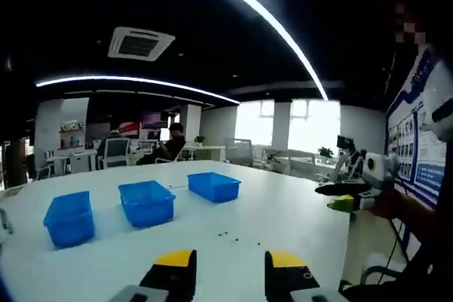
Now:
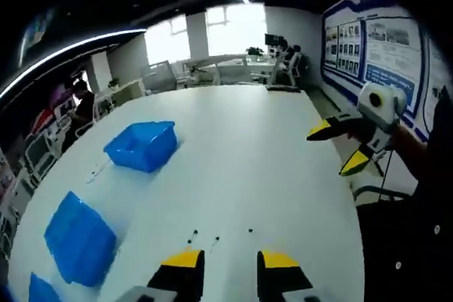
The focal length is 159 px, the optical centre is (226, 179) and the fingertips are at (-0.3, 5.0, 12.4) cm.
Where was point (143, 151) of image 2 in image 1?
[215, 187]
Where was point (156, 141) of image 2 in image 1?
[225, 185]
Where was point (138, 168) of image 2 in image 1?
[205, 197]
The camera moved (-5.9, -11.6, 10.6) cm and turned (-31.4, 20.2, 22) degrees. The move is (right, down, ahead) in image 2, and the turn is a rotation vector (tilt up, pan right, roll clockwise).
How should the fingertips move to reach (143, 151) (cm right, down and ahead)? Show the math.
In image 1: (215, 187)
Lens distortion: too large to triangulate
Estimated depth ≈ 26.1 cm
Right of the camera ≈ -15.2 cm
Down from the camera ≈ -5.2 cm
Offset = (right, down, depth) - fingertips = (-15.2, -5.2, 26.1) - (-0.3, 5.0, 12.4) = (-14.9, -10.2, 13.7) cm
Between the fingers? no
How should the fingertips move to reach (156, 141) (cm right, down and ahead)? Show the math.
In image 1: (225, 185)
Lens distortion: too large to triangulate
Estimated depth ≈ 28.6 cm
Right of the camera ≈ -13.8 cm
Down from the camera ≈ -7.5 cm
Offset = (right, down, depth) - fingertips = (-13.8, -7.5, 28.6) - (-0.3, 5.0, 12.4) = (-13.5, -12.5, 16.2) cm
Between the fingers? no
